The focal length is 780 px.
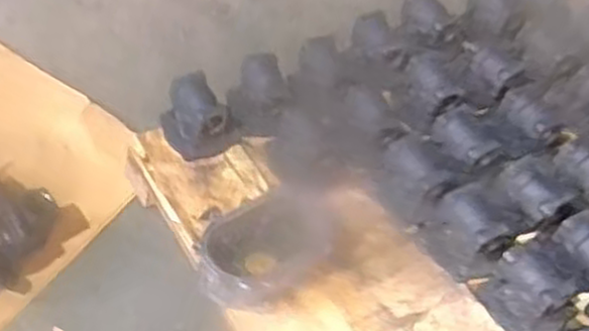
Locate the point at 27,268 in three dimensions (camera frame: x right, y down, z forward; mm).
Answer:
(-538, 208, 1514)

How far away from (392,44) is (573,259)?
1.958ft

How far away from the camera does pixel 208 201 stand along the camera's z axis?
63.98 inches

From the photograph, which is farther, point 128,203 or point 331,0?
point 331,0

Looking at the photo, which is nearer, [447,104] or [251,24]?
[447,104]

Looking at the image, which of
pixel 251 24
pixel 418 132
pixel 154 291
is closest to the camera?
pixel 154 291

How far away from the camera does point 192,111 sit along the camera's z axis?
1.656 meters

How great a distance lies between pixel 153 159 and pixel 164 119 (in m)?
0.102

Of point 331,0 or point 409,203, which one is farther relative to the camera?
point 331,0

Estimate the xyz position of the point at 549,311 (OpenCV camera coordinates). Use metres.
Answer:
(0.476, 0.280, 1.568)

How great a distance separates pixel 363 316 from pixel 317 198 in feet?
0.838

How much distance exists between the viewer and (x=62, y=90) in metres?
1.825

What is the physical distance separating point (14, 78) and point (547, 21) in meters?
1.241

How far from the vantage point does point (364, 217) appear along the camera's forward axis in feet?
5.342

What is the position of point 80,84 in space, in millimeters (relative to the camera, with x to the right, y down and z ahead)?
(-517, -198, 1856)

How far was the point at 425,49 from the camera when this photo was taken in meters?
1.821

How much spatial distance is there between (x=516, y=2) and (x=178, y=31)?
80.6 cm

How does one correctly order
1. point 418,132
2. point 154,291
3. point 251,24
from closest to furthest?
point 154,291 < point 418,132 < point 251,24

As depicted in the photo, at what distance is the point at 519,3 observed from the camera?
76.61 inches

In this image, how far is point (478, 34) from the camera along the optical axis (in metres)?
1.973

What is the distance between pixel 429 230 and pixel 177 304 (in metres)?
0.545

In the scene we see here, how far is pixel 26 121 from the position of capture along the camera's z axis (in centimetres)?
176.2

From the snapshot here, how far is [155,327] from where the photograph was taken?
4.974ft
